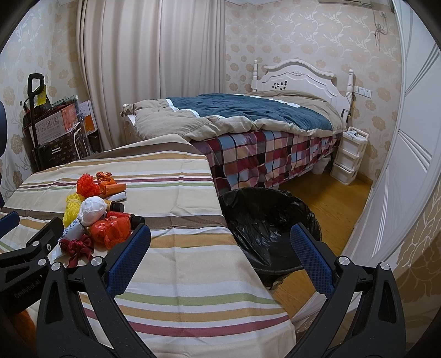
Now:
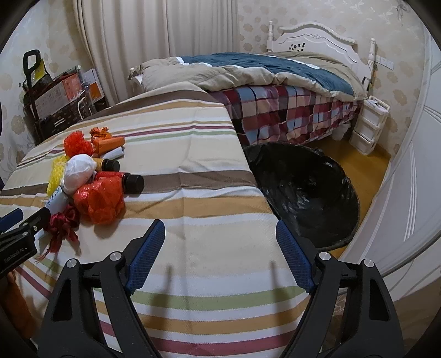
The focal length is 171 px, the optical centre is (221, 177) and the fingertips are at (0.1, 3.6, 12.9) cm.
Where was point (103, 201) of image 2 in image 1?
[118, 234]
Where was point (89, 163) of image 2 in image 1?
[102, 204]
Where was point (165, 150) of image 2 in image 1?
[159, 198]
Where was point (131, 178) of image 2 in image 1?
[136, 218]
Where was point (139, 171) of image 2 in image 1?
[140, 213]
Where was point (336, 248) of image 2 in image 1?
[294, 270]
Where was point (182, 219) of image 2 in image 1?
[173, 248]
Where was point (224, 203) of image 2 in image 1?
[202, 238]
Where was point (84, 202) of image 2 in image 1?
[100, 233]
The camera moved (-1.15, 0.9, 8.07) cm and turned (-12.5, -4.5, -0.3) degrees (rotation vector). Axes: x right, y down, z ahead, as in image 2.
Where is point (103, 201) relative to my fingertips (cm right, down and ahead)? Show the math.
In image 1: (118, 234)
Lens distortion: significant, but it mostly cancels in the depth
With the camera's turn undone = (118, 234) rotated by (12.5, 4.5, 0.3) degrees = (139, 193)
Disparity in x = 139 − 103 = 36 px
Pixels from centre = 139 − 221 = -82 px
Depth = (focal length × move right − pixels from centre × move ahead) ÷ disparity = (171 × (-1.15) − (-82) × 8.07) ÷ 36 = (-196.65 − (-661.74)) ÷ 36 = 465.09 ÷ 36 = 12.9 cm
Right of the camera ≈ -10.8 cm
Down from the camera ≈ 2.2 cm
Offset = (right, down, depth) − fingertips = (-10.8, 2.2, 12.9) − (0.1, 3.6, 12.9) = (-10.9, -1.4, 0.0) cm
Is that point where the fingertips would close? no
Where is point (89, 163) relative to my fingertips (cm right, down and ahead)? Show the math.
In image 1: (102, 204)
Lens distortion: too large to triangulate
Estimated depth ≈ 16.1 cm
Right of the camera ≈ -16.1 cm
Down from the camera ≈ -1.8 cm
Offset = (right, down, depth) − fingertips = (-16.1, -1.8, 16.1) − (0.1, 3.6, 12.9) = (-16.2, -5.4, 3.2) cm
Is that point where the fingertips would close? no
